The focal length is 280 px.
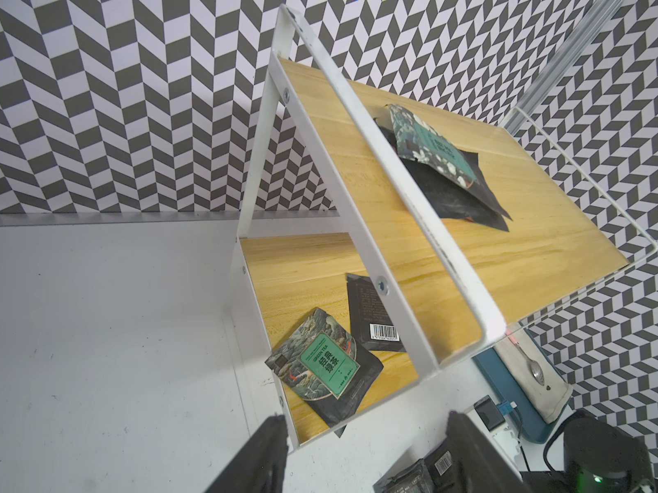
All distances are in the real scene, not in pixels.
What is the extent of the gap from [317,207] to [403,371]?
43.6 centimetres

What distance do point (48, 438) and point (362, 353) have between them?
32.1 cm

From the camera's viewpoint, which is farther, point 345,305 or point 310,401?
point 345,305

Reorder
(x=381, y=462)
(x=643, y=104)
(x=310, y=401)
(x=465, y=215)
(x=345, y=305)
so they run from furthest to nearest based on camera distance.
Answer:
(x=643, y=104) → (x=381, y=462) → (x=345, y=305) → (x=310, y=401) → (x=465, y=215)

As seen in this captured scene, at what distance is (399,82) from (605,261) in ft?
1.316

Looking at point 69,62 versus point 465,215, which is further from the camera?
point 69,62

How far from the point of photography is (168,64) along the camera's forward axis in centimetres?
34.3

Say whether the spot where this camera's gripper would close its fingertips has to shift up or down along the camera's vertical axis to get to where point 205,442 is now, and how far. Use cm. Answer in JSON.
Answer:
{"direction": "down", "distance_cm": 15.8}

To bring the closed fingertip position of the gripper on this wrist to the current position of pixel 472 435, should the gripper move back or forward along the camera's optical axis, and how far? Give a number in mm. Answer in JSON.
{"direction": "back", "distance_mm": 22}

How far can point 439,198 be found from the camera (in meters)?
0.163

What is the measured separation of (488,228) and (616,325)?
0.649 metres

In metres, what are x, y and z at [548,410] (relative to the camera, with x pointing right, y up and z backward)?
(0.442, -0.310, -0.516)

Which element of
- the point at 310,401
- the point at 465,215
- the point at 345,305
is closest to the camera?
the point at 465,215

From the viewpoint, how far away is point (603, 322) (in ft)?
1.828

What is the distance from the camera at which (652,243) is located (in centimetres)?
49.0

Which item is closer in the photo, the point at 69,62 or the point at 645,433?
the point at 69,62

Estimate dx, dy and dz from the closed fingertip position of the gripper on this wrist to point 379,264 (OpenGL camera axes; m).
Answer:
(0.014, 0.047, -0.017)

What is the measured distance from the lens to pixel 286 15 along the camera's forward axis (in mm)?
168

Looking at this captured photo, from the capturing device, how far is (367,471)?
0.367 m

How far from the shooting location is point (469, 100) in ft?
1.936

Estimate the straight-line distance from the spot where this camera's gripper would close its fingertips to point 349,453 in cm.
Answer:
35.4

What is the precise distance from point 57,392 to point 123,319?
85 mm

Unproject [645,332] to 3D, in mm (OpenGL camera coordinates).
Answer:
(637, -163, -506)

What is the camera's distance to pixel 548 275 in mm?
171

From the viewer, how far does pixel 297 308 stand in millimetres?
271

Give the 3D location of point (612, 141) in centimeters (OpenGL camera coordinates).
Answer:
(57.4, 20.0, -52.7)

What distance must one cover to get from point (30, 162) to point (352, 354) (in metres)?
0.445
